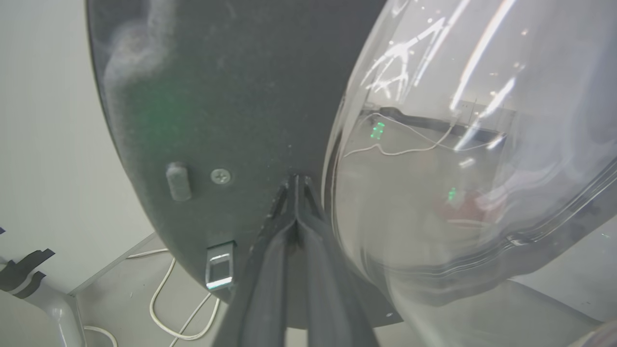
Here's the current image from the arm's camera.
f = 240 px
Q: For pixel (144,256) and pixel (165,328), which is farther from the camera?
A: Pixel (144,256)
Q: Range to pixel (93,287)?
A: 657 mm
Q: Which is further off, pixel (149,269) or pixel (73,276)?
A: Pixel (149,269)
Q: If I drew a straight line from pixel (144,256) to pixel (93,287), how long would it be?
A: 151 mm
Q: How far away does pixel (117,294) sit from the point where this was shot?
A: 632 mm
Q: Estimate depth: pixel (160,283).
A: 648 mm
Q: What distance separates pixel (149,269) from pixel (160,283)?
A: 73 mm
